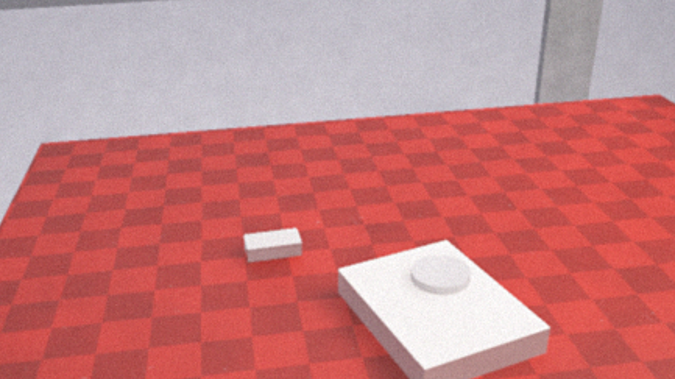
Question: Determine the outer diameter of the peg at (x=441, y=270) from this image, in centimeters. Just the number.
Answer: 4.9

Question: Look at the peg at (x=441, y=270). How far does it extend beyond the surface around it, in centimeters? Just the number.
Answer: 0.8

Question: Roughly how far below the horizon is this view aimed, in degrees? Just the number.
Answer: 26

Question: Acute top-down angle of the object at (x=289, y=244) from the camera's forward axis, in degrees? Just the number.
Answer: 78

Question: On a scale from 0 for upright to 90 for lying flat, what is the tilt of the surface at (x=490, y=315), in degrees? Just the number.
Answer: 90

